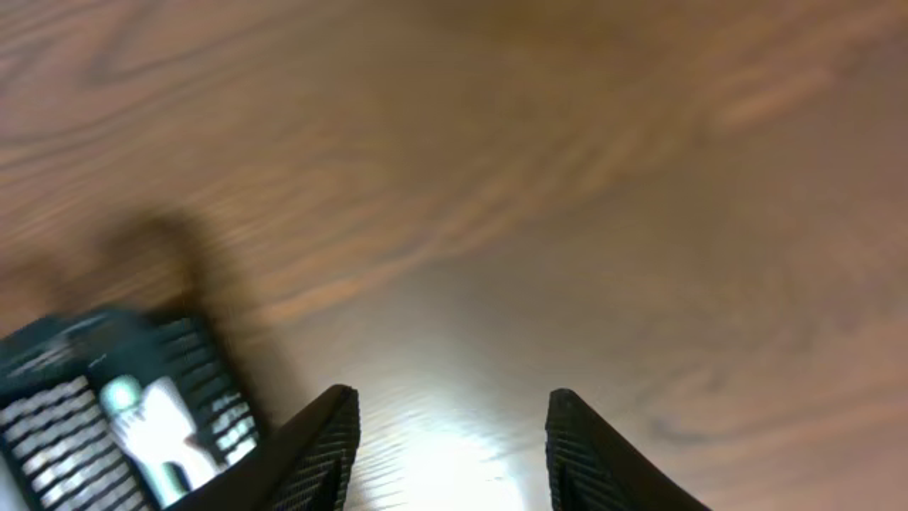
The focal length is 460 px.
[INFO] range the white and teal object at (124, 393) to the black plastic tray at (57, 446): 5.1cm
